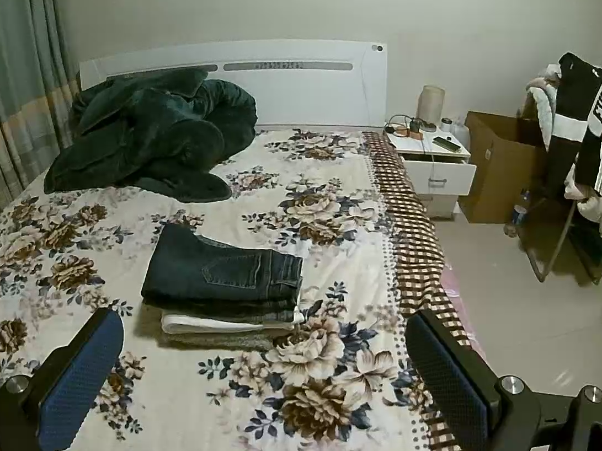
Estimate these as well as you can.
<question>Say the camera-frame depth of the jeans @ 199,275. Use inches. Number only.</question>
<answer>27.7</answer>
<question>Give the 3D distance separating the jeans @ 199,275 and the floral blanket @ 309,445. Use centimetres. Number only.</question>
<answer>42.1</answer>
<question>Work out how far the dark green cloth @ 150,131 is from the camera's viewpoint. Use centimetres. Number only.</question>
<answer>119.8</answer>
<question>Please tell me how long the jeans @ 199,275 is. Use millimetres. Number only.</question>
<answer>323</answer>
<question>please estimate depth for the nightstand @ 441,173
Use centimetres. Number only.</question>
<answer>156.2</answer>
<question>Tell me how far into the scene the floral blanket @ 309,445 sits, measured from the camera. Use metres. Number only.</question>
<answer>0.549</answer>
